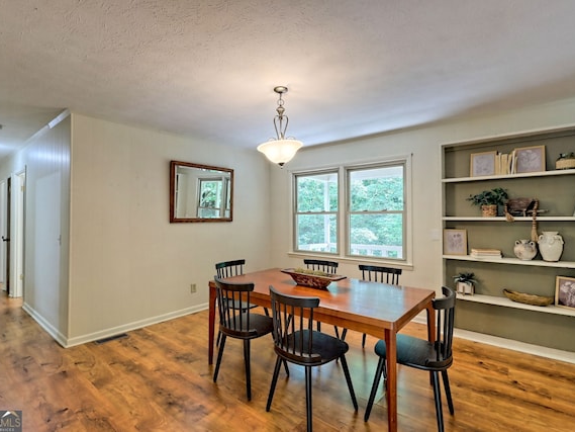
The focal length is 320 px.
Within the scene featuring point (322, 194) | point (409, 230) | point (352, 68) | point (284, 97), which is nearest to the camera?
point (352, 68)

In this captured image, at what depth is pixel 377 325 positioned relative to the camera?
1886mm

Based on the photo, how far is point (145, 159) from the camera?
387 centimetres

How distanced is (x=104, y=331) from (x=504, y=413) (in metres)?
3.67

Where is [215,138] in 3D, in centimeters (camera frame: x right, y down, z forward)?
(-97, -105, 436)

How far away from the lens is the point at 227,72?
2.42 meters

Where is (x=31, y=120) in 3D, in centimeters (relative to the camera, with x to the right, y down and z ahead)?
(-282, -105, 351)

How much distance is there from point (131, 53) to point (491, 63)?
250 centimetres

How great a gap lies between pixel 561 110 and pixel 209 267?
433 centimetres

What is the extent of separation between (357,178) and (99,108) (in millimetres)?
3196

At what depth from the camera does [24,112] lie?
325 centimetres

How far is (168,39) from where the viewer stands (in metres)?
1.99

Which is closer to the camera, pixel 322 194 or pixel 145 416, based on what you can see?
pixel 145 416

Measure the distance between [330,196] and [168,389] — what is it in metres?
3.25

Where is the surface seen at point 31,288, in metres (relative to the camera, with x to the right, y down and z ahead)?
(-3.36, 0.95, 4.19)

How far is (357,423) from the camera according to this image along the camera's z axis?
208 centimetres

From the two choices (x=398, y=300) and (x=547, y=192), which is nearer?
(x=398, y=300)

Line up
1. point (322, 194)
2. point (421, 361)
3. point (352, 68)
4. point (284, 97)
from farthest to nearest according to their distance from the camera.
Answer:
point (322, 194) > point (284, 97) > point (352, 68) > point (421, 361)

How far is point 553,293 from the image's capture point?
10.4 feet

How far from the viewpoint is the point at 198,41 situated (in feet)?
6.61

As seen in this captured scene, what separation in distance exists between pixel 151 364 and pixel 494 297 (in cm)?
344

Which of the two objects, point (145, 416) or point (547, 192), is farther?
point (547, 192)

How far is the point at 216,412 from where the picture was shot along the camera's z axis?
2.19m
